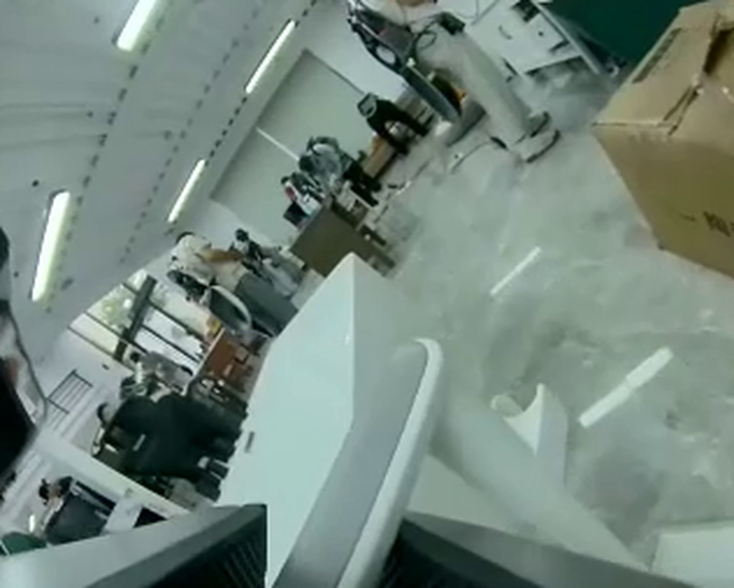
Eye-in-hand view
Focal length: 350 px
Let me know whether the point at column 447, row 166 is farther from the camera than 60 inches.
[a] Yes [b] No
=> a
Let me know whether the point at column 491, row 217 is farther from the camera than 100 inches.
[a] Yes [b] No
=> b
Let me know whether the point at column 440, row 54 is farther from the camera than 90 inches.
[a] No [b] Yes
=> a
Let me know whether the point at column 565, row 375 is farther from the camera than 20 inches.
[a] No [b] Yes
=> b
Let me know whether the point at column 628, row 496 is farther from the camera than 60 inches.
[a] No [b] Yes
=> a
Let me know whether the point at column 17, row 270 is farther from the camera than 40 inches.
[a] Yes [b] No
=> a
